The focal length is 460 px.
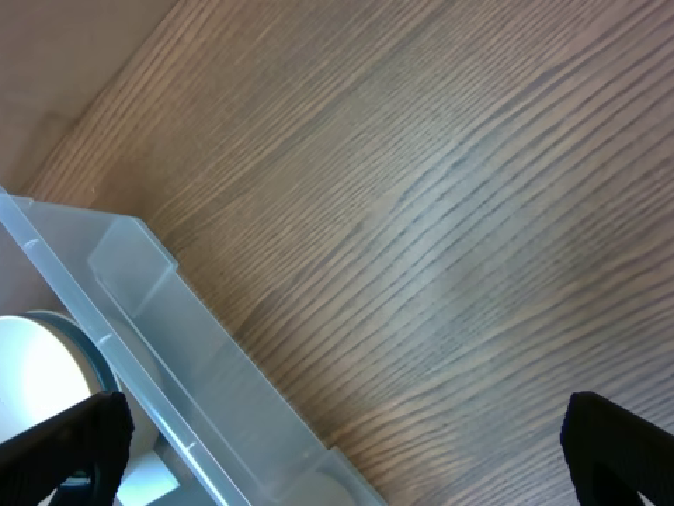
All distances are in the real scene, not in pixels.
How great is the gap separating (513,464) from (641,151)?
0.731 feet

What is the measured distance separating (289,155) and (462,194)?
0.137 meters

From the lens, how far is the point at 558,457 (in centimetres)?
30.4

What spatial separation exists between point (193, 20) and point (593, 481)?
419mm

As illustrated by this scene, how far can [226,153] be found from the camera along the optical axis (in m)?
0.381

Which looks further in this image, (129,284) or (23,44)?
(129,284)

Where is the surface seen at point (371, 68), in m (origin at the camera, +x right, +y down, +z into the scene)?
(0.025, -0.136, 0.334)

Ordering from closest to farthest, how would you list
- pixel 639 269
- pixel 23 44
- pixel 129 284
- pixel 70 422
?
pixel 70 422 < pixel 639 269 < pixel 23 44 < pixel 129 284

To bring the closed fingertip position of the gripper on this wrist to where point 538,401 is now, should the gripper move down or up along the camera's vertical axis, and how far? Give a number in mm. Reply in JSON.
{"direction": "down", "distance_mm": 66}

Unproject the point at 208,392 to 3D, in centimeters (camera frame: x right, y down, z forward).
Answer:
(-11.3, 12.3, 40.1)

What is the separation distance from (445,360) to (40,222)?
0.306 meters

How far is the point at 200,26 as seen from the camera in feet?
1.254

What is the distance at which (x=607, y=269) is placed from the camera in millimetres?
287

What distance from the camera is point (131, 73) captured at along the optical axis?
411mm

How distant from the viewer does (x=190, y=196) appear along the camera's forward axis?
0.396 meters

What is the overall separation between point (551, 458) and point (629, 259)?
5.61 inches

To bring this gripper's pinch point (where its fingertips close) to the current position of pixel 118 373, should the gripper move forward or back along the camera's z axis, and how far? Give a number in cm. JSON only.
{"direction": "forward", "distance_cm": 17.8}

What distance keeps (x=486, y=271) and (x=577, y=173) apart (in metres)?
0.086

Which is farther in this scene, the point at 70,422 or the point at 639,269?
the point at 639,269

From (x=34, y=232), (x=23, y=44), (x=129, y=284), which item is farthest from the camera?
(x=129, y=284)

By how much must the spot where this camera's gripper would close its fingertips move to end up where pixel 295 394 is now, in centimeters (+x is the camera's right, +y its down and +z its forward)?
(-3.4, 8.0, 27.7)

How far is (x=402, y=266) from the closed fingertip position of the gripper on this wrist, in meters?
0.245

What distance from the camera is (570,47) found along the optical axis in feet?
0.943

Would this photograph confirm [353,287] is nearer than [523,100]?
No

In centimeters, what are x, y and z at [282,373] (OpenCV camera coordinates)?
(-4.4, 9.8, 37.4)

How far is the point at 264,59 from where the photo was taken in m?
0.363

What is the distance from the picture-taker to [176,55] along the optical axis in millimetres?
393
